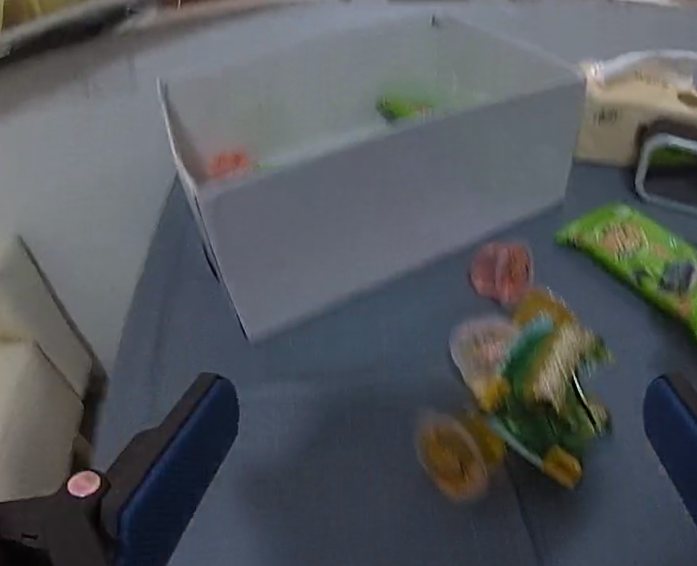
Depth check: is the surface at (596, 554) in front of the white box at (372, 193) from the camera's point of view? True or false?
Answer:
True
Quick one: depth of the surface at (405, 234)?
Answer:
32.8 centimetres
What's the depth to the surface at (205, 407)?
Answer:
10.1 centimetres
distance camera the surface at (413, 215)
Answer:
31.9 centimetres
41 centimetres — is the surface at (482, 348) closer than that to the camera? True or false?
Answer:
True
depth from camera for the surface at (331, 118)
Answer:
47.0 centimetres
